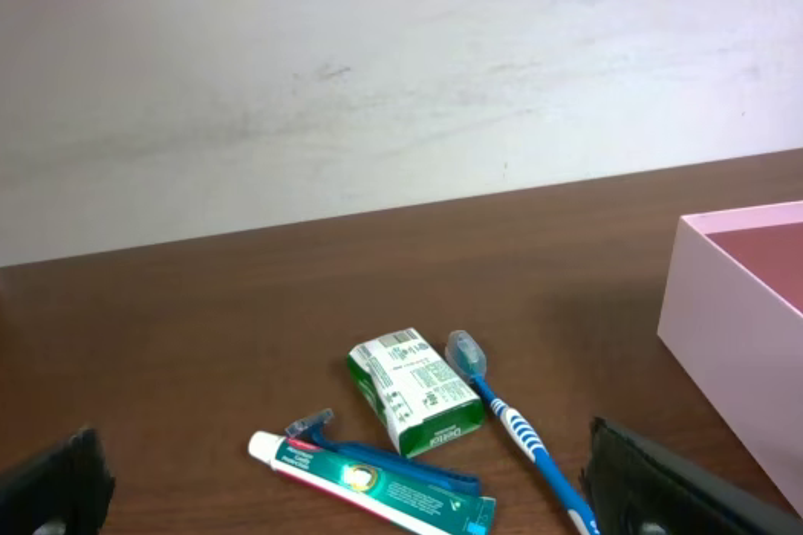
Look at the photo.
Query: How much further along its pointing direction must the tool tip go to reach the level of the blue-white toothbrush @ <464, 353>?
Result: 0.213 m
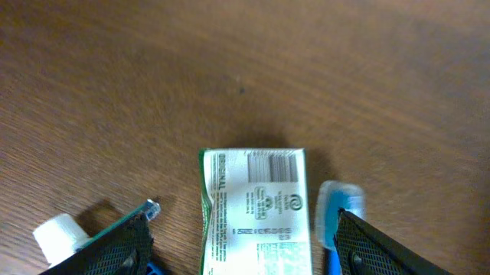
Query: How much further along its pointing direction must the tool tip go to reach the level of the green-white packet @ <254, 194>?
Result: 0.028 m
